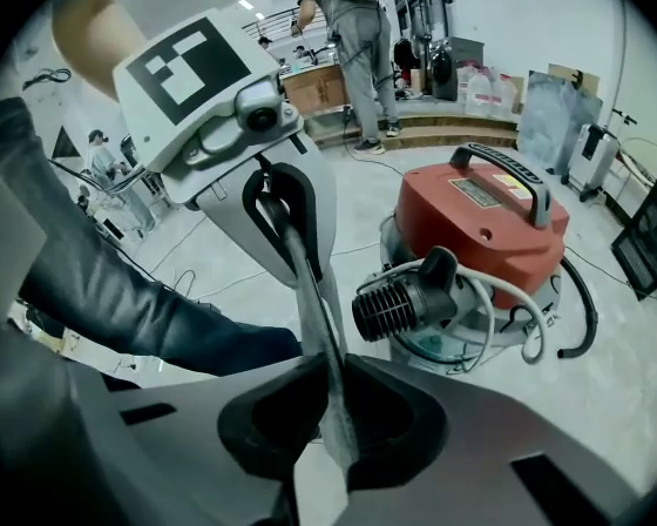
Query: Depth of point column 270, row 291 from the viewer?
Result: About 71.0 cm.
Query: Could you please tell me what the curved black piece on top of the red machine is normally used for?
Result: It is a handle, normally used for lifting or carrying the machine.
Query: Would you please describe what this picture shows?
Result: A wide-angle view from a gripper shows its grey and black jaws holding a thin strip, another white gripper-like device with a checkered marker, a red-topped machine with a coiled cable on a pale floor, and people in the background.
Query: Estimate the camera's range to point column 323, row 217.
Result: About 13.3 cm.
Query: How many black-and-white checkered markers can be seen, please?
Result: There is one black-and-white checkered marker.
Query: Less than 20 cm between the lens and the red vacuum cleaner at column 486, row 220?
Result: Yes.
